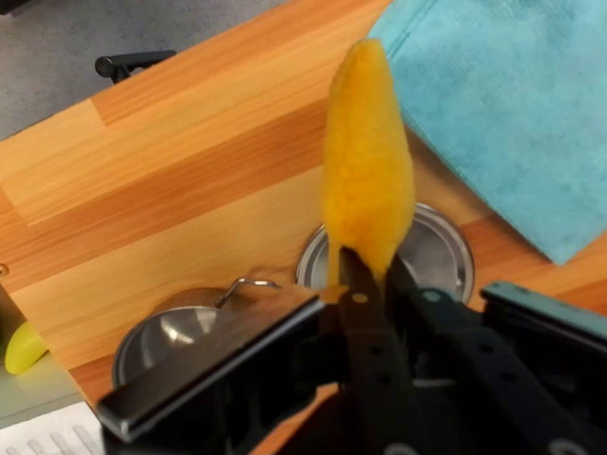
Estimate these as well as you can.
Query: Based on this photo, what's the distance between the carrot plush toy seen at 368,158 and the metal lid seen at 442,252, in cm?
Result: 10.7
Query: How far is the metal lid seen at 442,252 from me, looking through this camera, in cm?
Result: 23.6
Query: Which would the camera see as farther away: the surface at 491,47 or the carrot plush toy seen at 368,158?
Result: surface at 491,47
